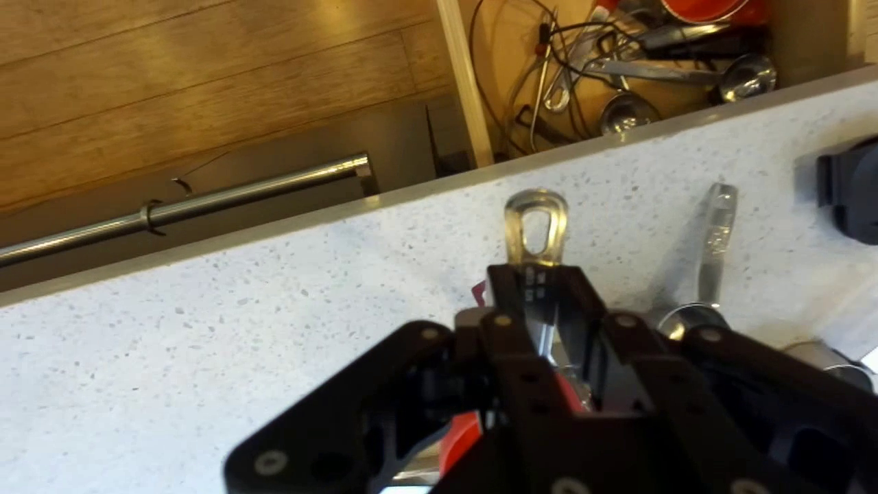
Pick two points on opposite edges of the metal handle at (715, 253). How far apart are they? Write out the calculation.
True size: about 7.0 cm
Edge pixels: (708, 304), (725, 184)
Size in pixels = sqrt((725 - 708)^2 + (304 - 184)^2) = 121 px
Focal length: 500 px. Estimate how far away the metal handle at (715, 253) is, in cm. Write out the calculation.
Depth = focal length * true size / size in pixels = 500 * 7.0 / 121 = 28.9 cm
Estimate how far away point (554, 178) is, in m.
0.285
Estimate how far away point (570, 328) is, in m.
0.154
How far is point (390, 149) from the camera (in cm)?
54.7
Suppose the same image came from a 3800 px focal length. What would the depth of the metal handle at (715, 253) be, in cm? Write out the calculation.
Depth = focal length * true size / size in pixels = 3800 * 7.0 / 121 = 219.8 cm
